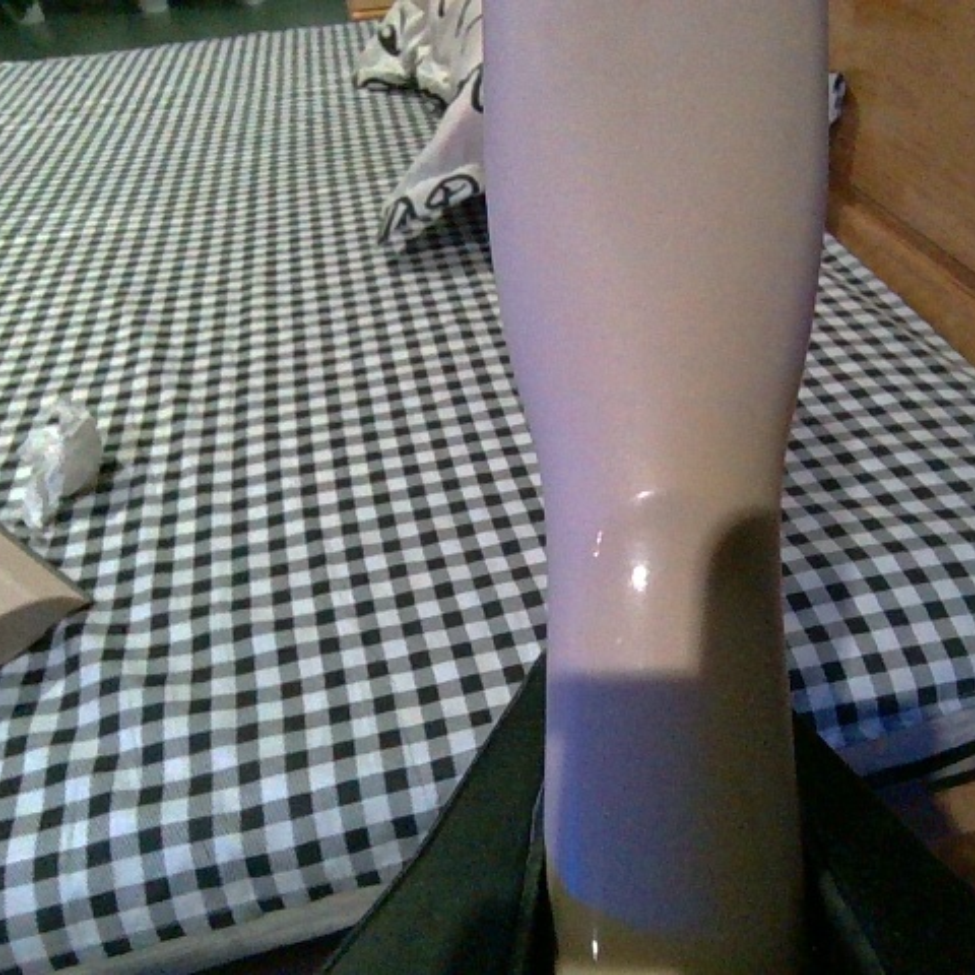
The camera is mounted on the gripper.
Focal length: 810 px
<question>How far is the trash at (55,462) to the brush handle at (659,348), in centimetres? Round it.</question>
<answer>Somewhere around 52 centimetres.</answer>
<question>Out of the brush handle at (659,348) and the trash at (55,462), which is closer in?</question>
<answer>The brush handle is nearer the lens.</answer>
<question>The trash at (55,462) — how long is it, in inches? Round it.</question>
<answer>Probably 3 inches.</answer>
